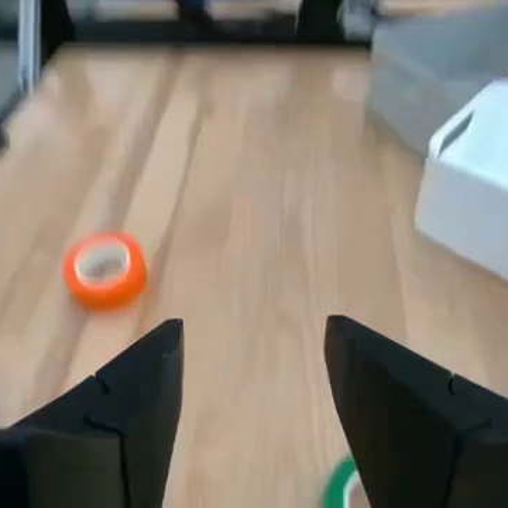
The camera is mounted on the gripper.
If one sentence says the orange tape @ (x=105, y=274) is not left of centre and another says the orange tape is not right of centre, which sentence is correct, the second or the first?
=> the second
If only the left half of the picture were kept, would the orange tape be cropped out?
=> no
